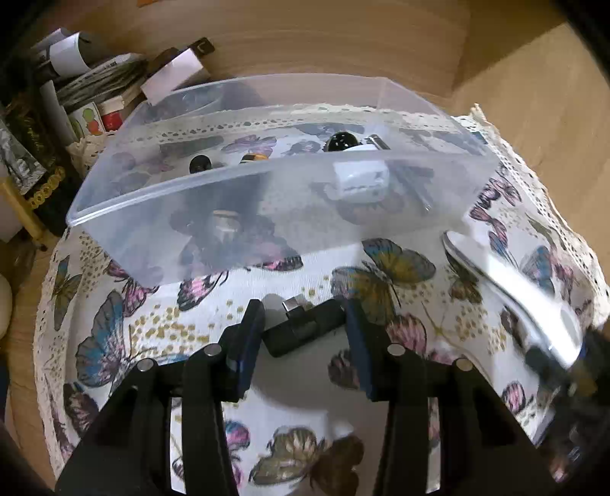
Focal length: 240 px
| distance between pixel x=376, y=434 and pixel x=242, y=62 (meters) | 0.399 |
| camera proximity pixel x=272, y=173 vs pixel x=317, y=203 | pixel x=272, y=173 |
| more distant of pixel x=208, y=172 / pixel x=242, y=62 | pixel x=242, y=62 |
